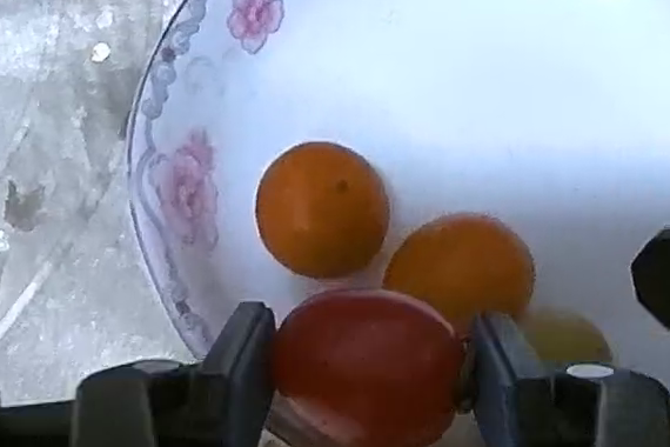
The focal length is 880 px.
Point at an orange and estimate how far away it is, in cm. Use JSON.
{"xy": [317, 195], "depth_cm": 19.1}
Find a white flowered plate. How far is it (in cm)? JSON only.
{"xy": [533, 52], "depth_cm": 24.6}
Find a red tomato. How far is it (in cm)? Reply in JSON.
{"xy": [363, 360], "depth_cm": 14.2}
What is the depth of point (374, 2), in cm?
24.9
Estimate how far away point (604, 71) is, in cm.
24.3
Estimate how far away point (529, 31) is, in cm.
24.9
